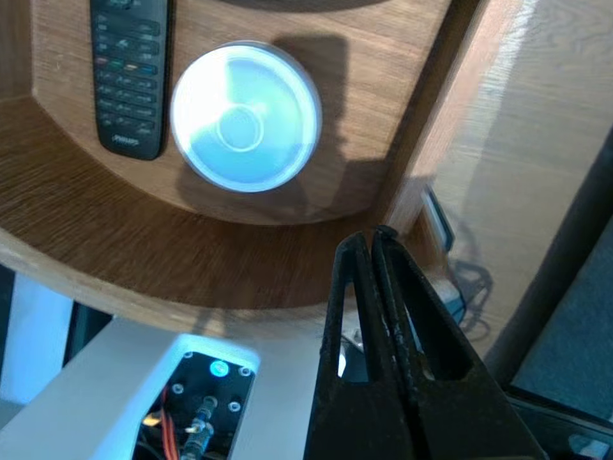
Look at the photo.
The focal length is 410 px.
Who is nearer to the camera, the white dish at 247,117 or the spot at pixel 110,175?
I'd say the white dish at 247,117.
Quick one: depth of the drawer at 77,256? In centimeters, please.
23.2 centimeters.
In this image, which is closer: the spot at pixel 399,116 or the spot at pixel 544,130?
The spot at pixel 399,116 is nearer.
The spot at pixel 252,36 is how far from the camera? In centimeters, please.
Depth: 25.9 centimeters.
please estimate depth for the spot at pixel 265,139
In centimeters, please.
Around 22.5 centimeters.
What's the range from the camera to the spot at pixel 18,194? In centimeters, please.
The depth is 23.9 centimeters.
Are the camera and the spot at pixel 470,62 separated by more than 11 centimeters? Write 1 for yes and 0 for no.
1
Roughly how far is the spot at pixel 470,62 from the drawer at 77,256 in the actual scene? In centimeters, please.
~23.0 centimeters
